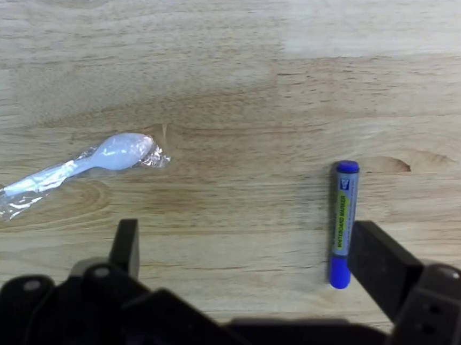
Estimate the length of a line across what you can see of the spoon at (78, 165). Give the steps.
True size ≈ 15.3 cm
Edges: (1, 191), (153, 140)
Apparent size = sqrt((153 - 1)^2 + (191 - 140)^2) = 160 px
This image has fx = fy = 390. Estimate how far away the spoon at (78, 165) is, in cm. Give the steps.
Depth = focal length * true size / apparent size = 390 * 15.3 / 160 = 37.3 cm
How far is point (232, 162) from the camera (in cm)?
36.1
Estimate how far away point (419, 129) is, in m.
0.348
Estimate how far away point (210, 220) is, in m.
0.382
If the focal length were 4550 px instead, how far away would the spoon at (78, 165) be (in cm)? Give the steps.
Depth = focal length * true size / apparent size = 4550 * 15.3 / 160 = 435.1 cm
